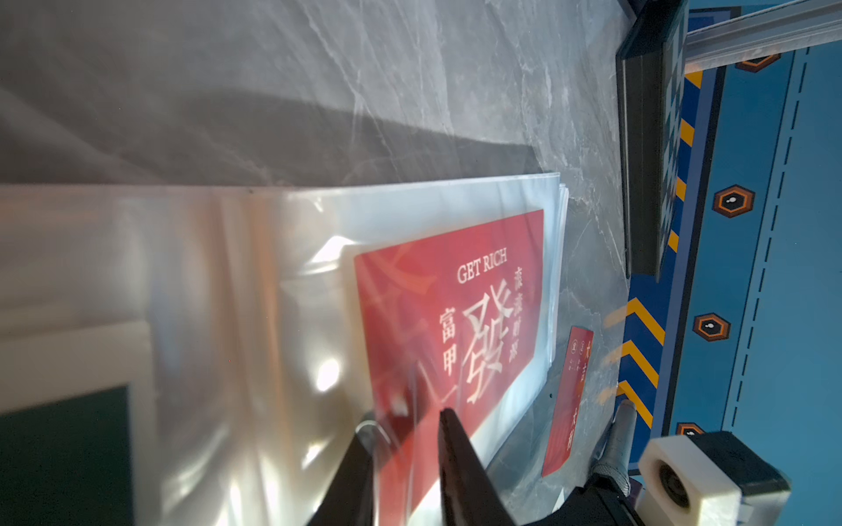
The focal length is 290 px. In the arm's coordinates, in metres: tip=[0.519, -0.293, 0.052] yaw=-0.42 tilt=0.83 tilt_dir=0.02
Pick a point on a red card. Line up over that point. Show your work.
Red card: pixel (580, 342)
Going straight down, the gripper lands at: (394, 412)
Error right in the picture ≈ 0.289 m
Error up in the picture ≈ -0.070 m (measured parallel to the ground, though from here the point appears above the landing spot)
Picture right, in the arm's axes = (cos(yaw), sin(yaw)) = (cos(-0.42), sin(-0.42)) = (0.913, -0.408)
Picture up, in the arm's axes = (-sin(yaw), cos(yaw)) = (0.408, 0.913)
Move = error right · picture right + error up · picture up = 0.289 · (0.913, -0.408) + (-0.070) · (0.408, 0.913) = (0.235, -0.182) m
Goal = tip + move = (0.519, -0.293) + (0.235, -0.182) = (0.754, -0.475) m
Length of the move = √(0.235² + (-0.182)²) = 0.297 m
Already lined up (within 0.02 m)? 0.297 ≥ 0.02, so no
